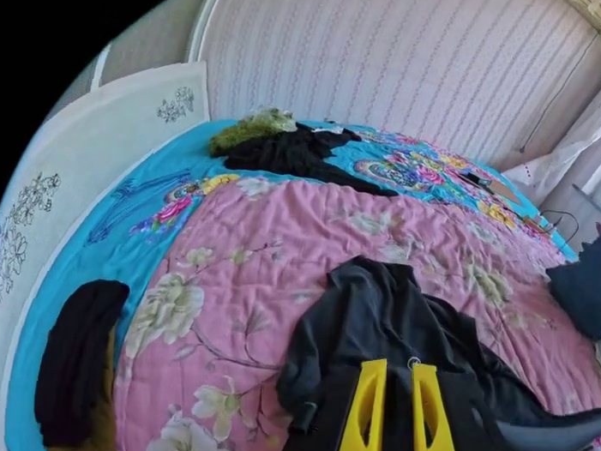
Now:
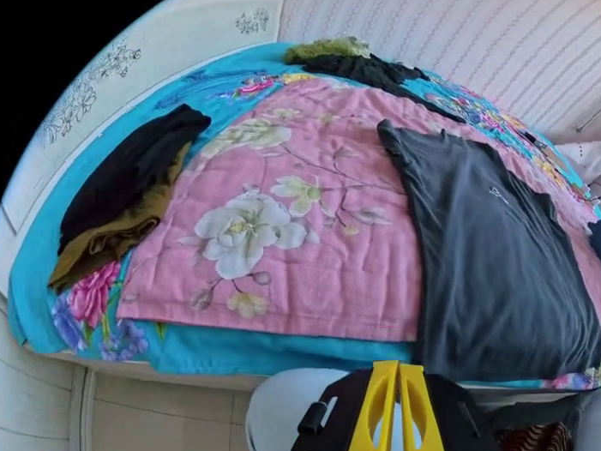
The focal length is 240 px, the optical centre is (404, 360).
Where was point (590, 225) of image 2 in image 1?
[548, 271]
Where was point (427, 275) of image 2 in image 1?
out of view
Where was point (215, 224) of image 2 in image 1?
out of view
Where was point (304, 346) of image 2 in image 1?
out of view
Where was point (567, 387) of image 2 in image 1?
out of view
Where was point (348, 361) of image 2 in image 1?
out of view
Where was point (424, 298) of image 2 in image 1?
out of view
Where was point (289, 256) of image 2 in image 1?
out of view
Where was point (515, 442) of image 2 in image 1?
out of view
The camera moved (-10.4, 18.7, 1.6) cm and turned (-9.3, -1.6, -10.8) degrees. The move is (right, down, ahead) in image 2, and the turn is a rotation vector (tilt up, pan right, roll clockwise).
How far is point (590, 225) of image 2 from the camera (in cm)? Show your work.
In image 1: (548, 271)
Lens distortion: too large to triangulate
Estimated depth ~ 66.8 cm
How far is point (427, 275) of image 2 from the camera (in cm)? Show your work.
In image 1: out of view, so can't triangulate
Estimated depth ~ 29.1 cm
